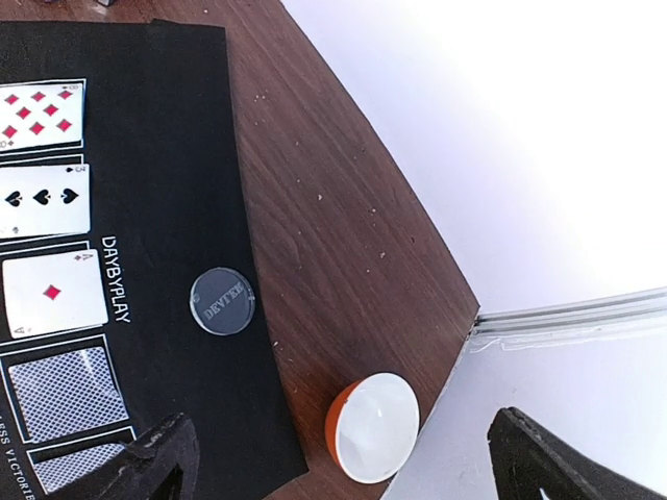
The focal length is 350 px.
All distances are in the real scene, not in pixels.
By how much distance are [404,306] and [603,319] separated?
31.8cm

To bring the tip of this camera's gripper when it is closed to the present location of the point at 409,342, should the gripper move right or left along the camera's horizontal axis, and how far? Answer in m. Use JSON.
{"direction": "right", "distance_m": 0.092}

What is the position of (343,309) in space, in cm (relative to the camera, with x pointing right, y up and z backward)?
(0.6, -7.0, -39.3)

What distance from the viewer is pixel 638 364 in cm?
33.8

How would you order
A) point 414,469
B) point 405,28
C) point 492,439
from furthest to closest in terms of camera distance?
point 414,469
point 405,28
point 492,439

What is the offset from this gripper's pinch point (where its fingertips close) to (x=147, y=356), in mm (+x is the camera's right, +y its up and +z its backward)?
(-156, -34, -158)

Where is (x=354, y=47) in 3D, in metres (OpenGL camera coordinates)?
(0.023, 0.273, -0.431)

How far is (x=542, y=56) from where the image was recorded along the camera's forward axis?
1.011 ft

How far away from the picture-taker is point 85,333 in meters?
0.223

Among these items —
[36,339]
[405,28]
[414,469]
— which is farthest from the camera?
[414,469]

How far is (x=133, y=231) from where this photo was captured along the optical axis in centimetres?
26.6

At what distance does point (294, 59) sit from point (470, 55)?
22.7cm

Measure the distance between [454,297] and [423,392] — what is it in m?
0.162

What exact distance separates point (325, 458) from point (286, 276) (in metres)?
0.203

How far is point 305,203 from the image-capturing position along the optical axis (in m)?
0.391

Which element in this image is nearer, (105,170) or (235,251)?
(105,170)

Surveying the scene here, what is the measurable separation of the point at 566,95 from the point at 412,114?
0.676 feet

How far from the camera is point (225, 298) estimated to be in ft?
0.983

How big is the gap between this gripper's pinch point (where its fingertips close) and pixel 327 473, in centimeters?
30.9

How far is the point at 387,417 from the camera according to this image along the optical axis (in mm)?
362

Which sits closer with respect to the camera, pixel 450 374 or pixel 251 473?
pixel 251 473

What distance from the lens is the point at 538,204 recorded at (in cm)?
42.0

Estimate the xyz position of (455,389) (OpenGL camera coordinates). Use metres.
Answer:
(0.197, -0.236, -0.537)

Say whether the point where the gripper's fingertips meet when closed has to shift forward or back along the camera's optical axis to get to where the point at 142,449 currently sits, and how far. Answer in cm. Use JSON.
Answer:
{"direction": "back", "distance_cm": 2.4}

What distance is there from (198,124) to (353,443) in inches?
14.58

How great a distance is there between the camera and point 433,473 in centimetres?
41.7

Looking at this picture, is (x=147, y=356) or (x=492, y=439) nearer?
(x=492, y=439)
